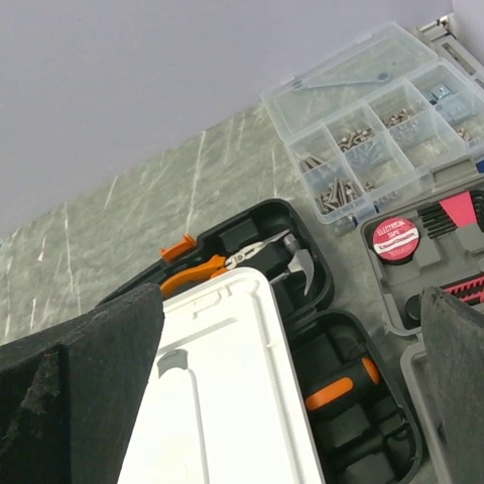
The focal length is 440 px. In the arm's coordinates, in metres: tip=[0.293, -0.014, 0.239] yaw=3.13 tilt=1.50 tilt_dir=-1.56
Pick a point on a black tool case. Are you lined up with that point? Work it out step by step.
Black tool case: pixel (374, 429)
Where the gripper would land, going straight down: (407, 430)
Error right in the picture ≈ -0.024 m
Error up in the picture ≈ 0.003 m
Picture right, in the arm's axes = (cos(yaw), sin(yaw)) = (cos(3.13), sin(3.13)) = (-1.000, 0.012)
Picture up, in the arm's axes = (-sin(yaw), cos(yaw)) = (-0.012, -1.000)
Move = error right × picture right + error up × picture up = -0.024 × (-1.000, 0.012) + 0.003 × (-0.012, -1.000) = (0.024, -0.003) m
Target = tip + move = (0.293, -0.014) + (0.024, -0.003) = (0.317, -0.017) m
Length of the move = √(0.024² + (-0.003)²) = 0.024 m
Lined up (within 0.02 m)? 0.024 ≥ 0.02, so no
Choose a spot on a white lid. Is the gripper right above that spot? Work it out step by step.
White lid: pixel (222, 429)
Where the gripper would land, going straight down: (407, 430)
Error right in the picture ≈ -0.139 m
Error up in the picture ≈ 0.007 m
Picture right, in the arm's axes = (cos(yaw), sin(yaw)) = (cos(3.13), sin(3.13)) = (-1.000, 0.012)
Picture up, in the arm's axes = (-sin(yaw), cos(yaw)) = (-0.012, -1.000)
Move = error right × picture right + error up × picture up = -0.139 × (-1.000, 0.012) + 0.007 × (-0.012, -1.000) = (0.139, -0.009) m
Target = tip + move = (0.293, -0.014) + (0.139, -0.009) = (0.432, -0.023) m
Length of the move = √(0.139² + (-0.009)²) = 0.139 m
Lined up (within 0.02 m)? 0.139 ≥ 0.02, so no
